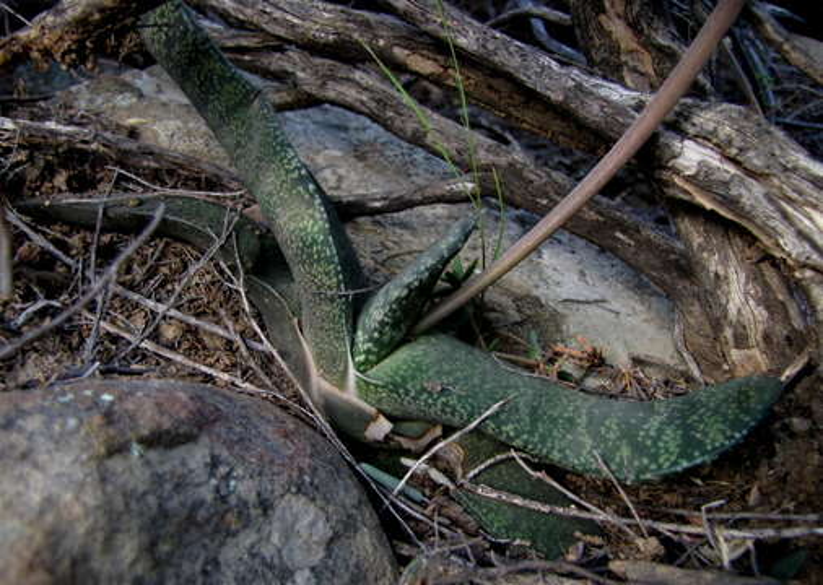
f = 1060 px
lens-to-gray rock near (394, 239) distance (centimeters) ... 40.4
the gray rock near (394, 239) tip-to-tip length (centimeters) ... 26.0
